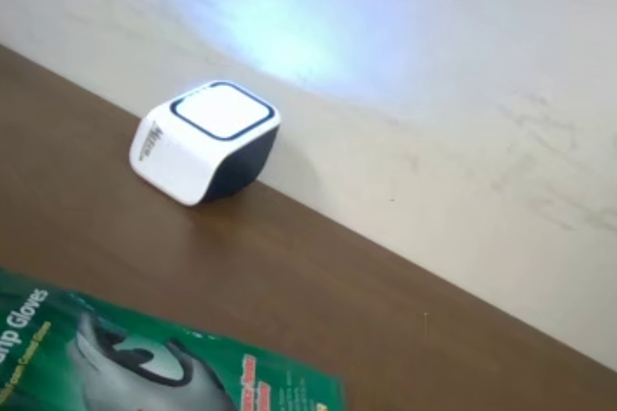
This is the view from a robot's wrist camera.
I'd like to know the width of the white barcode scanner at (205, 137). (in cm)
11.7 cm.

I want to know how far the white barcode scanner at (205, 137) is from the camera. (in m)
0.508 m.

